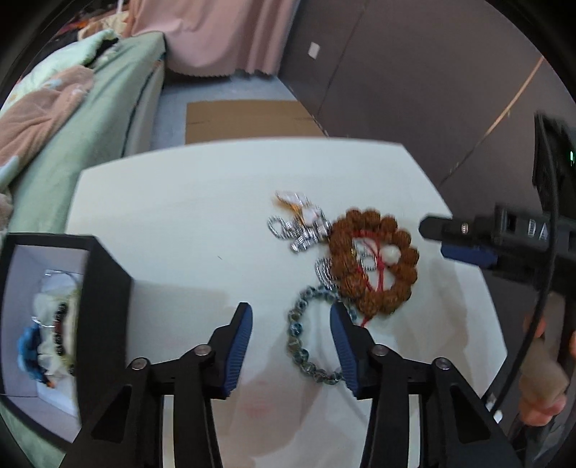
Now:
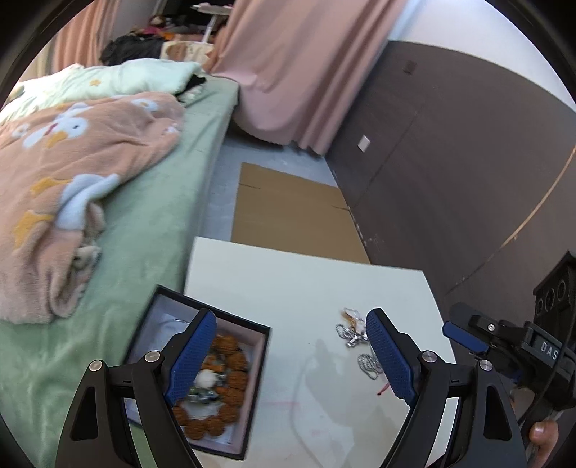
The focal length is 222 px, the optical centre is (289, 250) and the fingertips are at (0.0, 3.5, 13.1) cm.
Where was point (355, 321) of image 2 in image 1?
[299, 209]
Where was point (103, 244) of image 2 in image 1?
[10, 227]
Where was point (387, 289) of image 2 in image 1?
[351, 169]
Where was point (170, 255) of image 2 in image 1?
[59, 203]
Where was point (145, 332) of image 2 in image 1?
[8, 295]
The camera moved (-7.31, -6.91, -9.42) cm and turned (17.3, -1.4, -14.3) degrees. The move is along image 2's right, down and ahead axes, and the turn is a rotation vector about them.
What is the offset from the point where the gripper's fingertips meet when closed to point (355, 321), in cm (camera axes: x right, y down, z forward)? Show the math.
Match in image 1: (299, 209)
Lens distortion: too large to triangulate
Depth ~ 27.5 cm
Right of the camera ~ 8.7 cm
Down from the camera ~ 9.5 cm
From the fingertips = (right, down, depth) - fingertips = (8.7, 9.5, 27.5) - (0.0, 3.5, 13.1) = (8.7, 6.0, 14.4) cm
Would the fingertips close on that exact spot? no
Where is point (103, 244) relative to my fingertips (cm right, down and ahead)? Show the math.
Match in image 1: (10, 227)
Lens distortion: too large to triangulate
Depth ~ 20.5 cm
Right of the camera ~ -23.3 cm
Down from the camera ~ -0.6 cm
From the fingertips = (right, down, depth) - fingertips = (-23.3, -0.6, 20.5) - (0.0, 3.5, 13.1) = (-23.3, -4.1, 7.4) cm
Would the fingertips close on that exact spot? no
